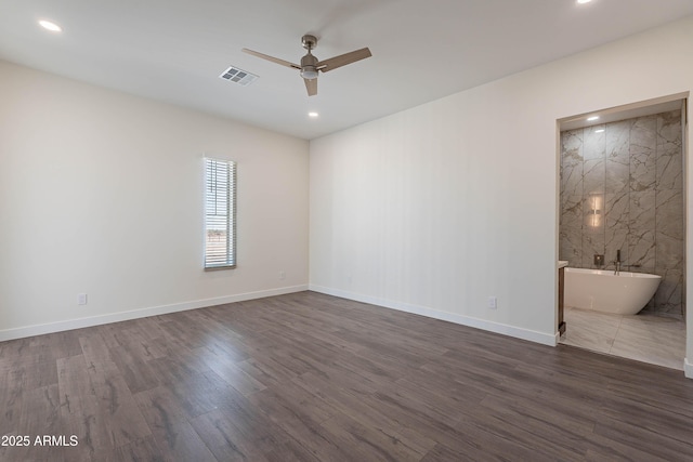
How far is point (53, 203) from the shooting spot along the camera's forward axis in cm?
352

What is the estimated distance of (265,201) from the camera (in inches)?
215

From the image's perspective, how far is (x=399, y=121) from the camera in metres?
4.58

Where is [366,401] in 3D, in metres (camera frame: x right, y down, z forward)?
(0.14, 1.21, 2.11)

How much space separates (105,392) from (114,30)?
305 cm

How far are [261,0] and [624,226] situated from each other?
594cm

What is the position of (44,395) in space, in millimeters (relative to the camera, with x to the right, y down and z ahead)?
(-2191, 1196, 2174)

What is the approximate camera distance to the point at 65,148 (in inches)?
142

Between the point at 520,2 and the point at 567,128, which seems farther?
the point at 567,128

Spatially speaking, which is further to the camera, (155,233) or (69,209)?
(155,233)

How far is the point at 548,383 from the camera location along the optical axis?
93.4 inches

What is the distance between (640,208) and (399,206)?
3.75 metres

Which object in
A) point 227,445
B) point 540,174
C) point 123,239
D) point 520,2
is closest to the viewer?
point 227,445

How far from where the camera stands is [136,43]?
288cm

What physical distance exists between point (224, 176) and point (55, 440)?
3.87 meters

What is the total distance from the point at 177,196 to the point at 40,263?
1673mm

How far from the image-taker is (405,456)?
63.0 inches

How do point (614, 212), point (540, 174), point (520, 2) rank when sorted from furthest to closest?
1. point (614, 212)
2. point (540, 174)
3. point (520, 2)

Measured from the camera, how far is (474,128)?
375cm

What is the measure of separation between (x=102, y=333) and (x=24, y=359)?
729 mm

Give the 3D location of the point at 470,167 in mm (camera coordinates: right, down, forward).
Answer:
(1574, -811, 3799)

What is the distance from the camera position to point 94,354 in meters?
2.90

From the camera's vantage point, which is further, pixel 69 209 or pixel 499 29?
pixel 69 209
